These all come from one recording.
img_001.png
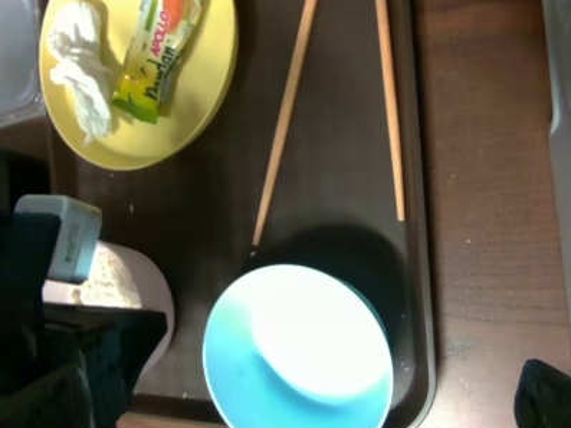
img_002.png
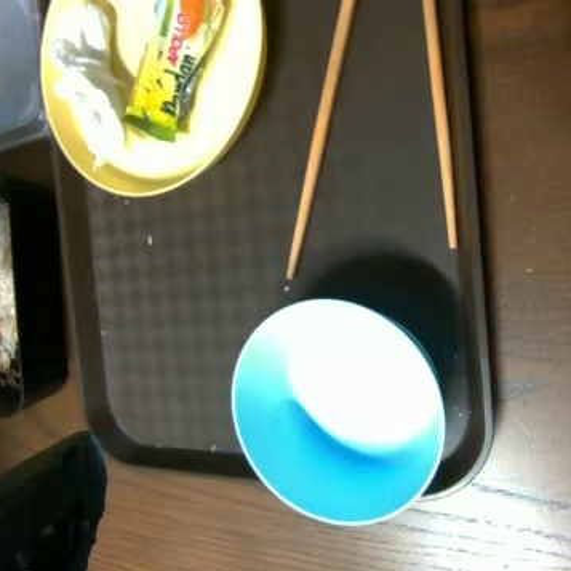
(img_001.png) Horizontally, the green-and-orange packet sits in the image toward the left.
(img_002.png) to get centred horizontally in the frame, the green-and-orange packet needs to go right.
